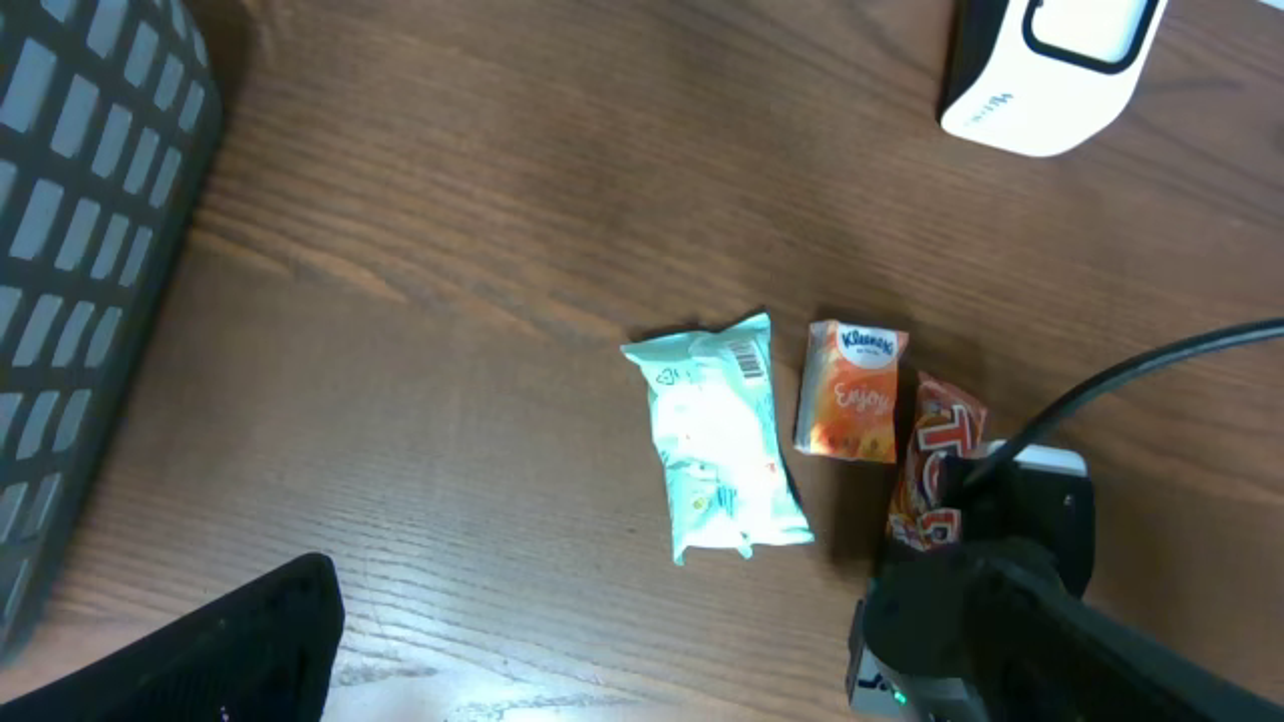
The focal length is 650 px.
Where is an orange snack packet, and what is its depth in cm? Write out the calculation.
Position in the image: (845, 430)
Endpoints: (843, 458), (863, 327)
Size in pixels = √((863 − 843)² + (458 − 327)²) = 133 px
Physical size ≈ 7.1 cm
Depth = focal length × physical size / size in pixels = 650 × 7.1 / 133 = 34.7 cm
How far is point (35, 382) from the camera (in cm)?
23.8
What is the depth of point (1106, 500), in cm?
41.1
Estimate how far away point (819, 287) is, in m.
0.384
